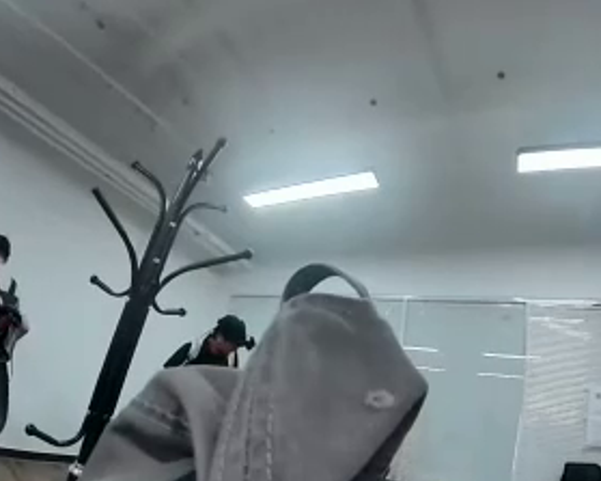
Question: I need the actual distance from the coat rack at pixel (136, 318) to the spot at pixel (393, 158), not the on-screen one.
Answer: About 12 ft.

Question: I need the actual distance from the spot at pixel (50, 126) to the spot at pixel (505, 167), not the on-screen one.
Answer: About 14 ft.

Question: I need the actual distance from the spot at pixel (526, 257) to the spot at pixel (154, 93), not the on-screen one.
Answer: About 14 ft.

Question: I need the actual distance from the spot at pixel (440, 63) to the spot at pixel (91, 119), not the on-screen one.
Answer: About 11 ft.

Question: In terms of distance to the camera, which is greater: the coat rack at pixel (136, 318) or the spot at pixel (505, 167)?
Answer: The spot at pixel (505, 167).

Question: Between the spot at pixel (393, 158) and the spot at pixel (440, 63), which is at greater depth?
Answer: The spot at pixel (393, 158).

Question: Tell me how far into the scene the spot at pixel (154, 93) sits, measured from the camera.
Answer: About 11 ft.

